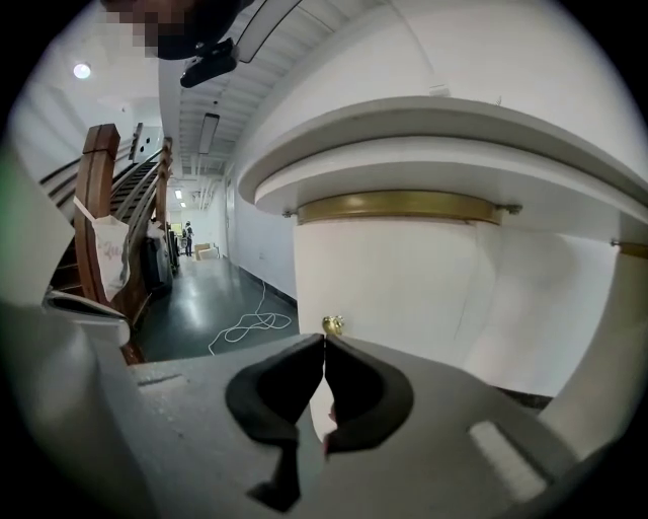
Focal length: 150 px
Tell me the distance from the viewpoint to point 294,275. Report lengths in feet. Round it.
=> 4
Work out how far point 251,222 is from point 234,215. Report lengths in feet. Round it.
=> 3
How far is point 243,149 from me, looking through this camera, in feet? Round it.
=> 7
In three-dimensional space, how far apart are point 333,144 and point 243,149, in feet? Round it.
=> 9
